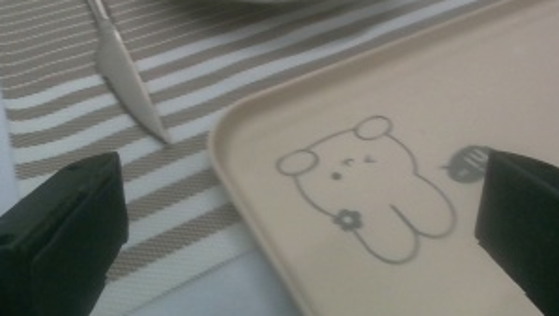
I want to know how far the bear drawing near (367, 191) is from the camera. [cm] Number only.

19

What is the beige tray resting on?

The beige tray is partly on a striped mat.

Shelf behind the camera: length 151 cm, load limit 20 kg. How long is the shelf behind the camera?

151 cm

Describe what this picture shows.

A beige tray with a cartoon bear drawn on it sits on a striped mat near a knife, with dark gripper fingers at both sides of the view.

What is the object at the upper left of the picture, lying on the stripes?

A knife

